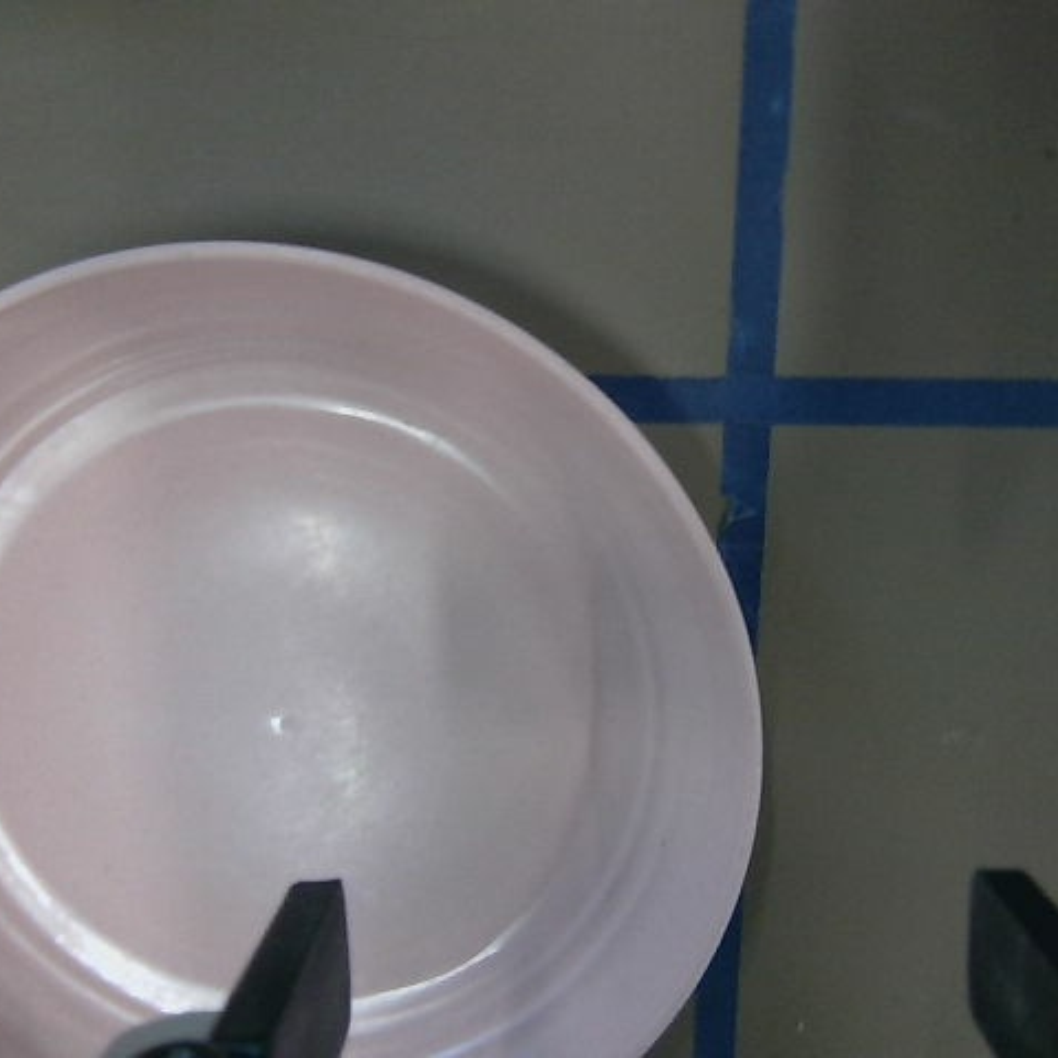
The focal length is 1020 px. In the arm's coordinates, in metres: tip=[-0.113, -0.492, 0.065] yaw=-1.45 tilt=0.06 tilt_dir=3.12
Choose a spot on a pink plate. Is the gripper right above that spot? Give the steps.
Pink plate: pixel (274, 574)
Going straight down, the gripper lands at: (632, 736)
Error right in the picture ~ -0.077 m
Error up in the picture ~ 0.039 m
Picture right, in the arm's axes = (cos(yaw), sin(yaw)) = (cos(-1.45), sin(-1.45)) = (0.121, -0.993)
Picture up, in the arm's axes = (-sin(yaw), cos(yaw)) = (0.993, 0.121)
Move = error right * picture right + error up * picture up = -0.077 * (0.121, -0.993) + 0.039 * (0.993, 0.121) = (0.029, 0.081) m
Goal = tip + move = (-0.113, -0.492) + (0.029, 0.081) = (-0.084, -0.411) m
Distance to move = sqrt(0.029**2 + 0.081**2) = 0.086 m
Lined up (within 0.02 m)? 0.086 >= 0.02, so no
